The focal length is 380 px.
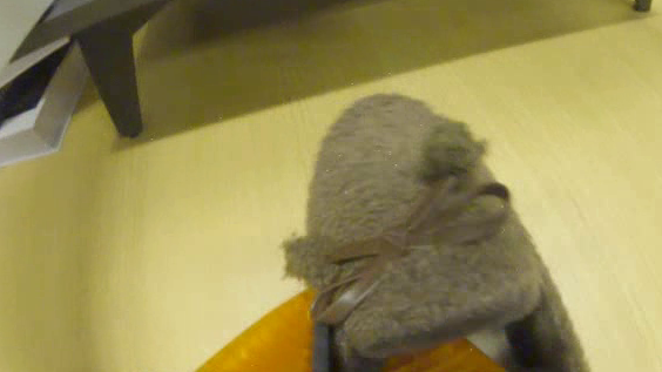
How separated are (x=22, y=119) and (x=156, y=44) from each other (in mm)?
133

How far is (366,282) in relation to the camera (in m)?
0.110

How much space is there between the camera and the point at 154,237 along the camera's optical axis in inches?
7.09

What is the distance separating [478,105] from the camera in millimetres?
190

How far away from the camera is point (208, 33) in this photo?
26.1 cm

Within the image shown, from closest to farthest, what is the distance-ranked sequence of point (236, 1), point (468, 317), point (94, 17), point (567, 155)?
point (468, 317) < point (94, 17) < point (567, 155) < point (236, 1)

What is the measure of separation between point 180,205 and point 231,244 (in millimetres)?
40

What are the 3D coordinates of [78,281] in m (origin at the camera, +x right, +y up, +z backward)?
(-0.139, -0.069, -0.170)

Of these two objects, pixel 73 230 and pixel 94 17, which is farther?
pixel 73 230

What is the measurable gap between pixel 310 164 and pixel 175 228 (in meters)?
0.080

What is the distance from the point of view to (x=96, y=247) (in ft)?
0.591

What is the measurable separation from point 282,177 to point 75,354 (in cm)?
16.5

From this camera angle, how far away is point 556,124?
174 millimetres

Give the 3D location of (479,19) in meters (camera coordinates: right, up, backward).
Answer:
(0.107, 0.130, -0.226)

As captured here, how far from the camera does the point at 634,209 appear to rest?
139mm

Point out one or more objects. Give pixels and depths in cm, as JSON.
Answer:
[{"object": "fuzzy shoe", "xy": [411, 243], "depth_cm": 11.5}, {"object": "wood floor", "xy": [148, 208], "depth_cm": 18.9}]

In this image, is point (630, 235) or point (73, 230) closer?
point (630, 235)

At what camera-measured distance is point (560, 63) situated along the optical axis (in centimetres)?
19.4
